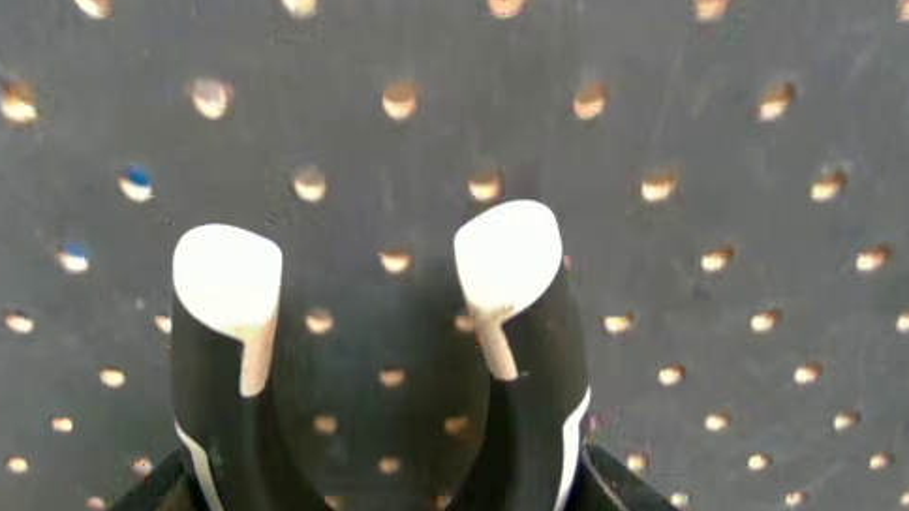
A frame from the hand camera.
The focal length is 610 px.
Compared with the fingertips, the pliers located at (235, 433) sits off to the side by 1.8 centimetres left.
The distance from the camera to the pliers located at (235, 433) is 7.9 centimetres.
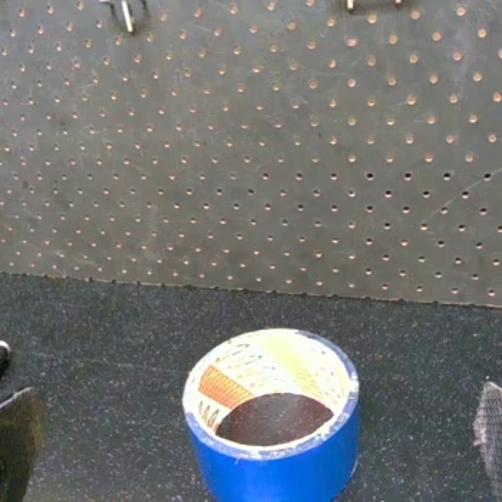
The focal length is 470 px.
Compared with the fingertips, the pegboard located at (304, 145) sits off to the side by 1.5 centimetres right.
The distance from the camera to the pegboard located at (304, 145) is 35.2 centimetres.
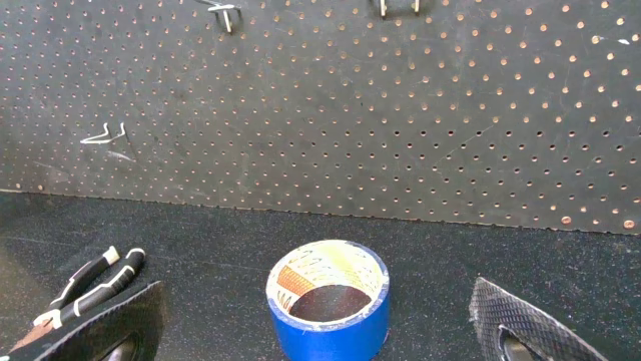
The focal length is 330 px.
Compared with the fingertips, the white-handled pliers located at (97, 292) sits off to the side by 22.6 centimetres left.
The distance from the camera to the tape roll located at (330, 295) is 30.6 centimetres.
